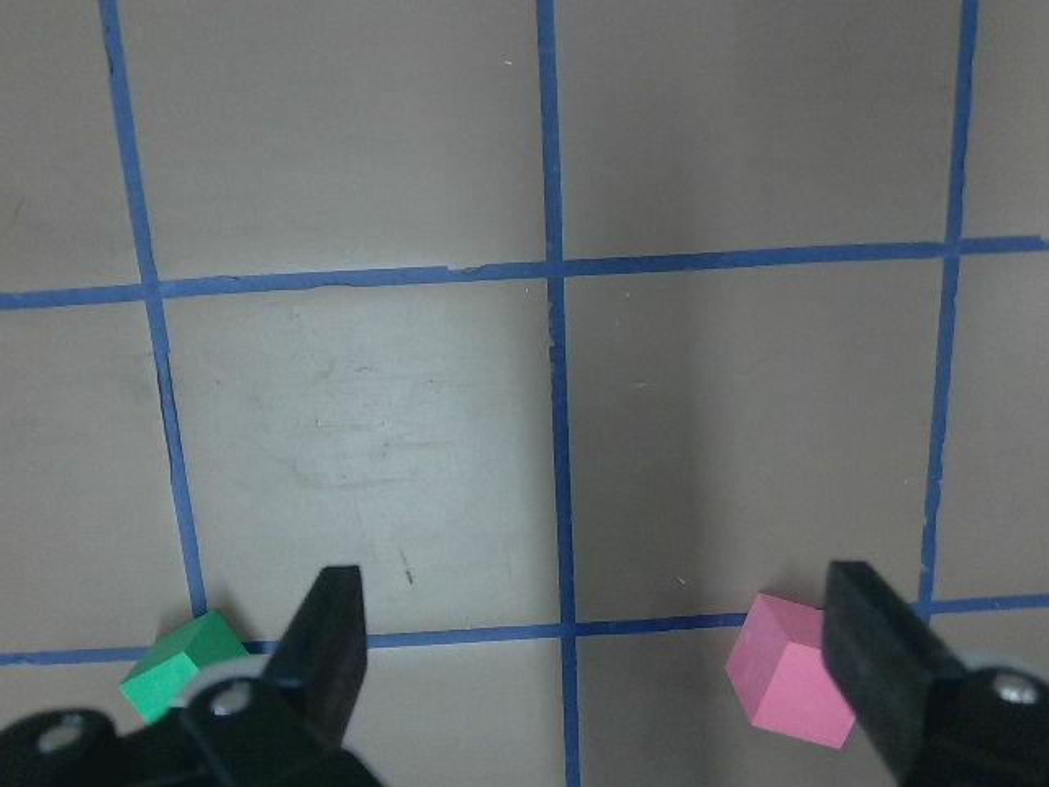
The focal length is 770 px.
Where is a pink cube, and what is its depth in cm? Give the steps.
Position in the image: (790, 669)
Opposite edges: (778, 734), (815, 606)
Size in pixels = √((815 − 778)² + (734 − 606)²) = 133 px
Actual size ≈ 8.3 cm
Distance from the camera = focal length × actual size / size in pixels = 770 × 8.3 / 133 = 48.1 cm
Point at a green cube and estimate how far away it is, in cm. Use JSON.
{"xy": [184, 661], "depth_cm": 45.5}
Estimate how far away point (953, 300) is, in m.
0.468
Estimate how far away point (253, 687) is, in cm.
10.3
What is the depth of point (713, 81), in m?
0.436
